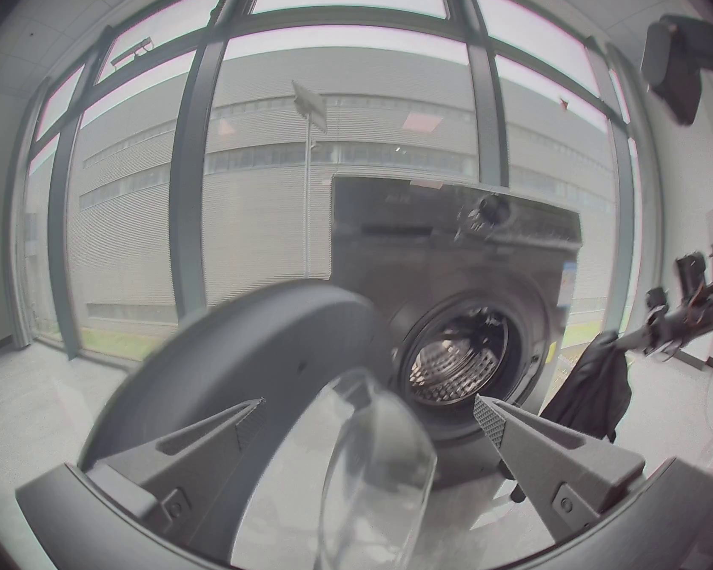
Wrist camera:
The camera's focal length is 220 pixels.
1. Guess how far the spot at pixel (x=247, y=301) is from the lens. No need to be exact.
12 cm
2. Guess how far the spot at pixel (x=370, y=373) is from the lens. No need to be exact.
26 cm
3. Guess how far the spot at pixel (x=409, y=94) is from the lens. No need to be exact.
88 cm
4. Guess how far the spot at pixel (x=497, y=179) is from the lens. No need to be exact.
87 cm
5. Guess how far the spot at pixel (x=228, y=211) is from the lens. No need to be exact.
93 cm
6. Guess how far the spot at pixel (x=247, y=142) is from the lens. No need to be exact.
89 cm
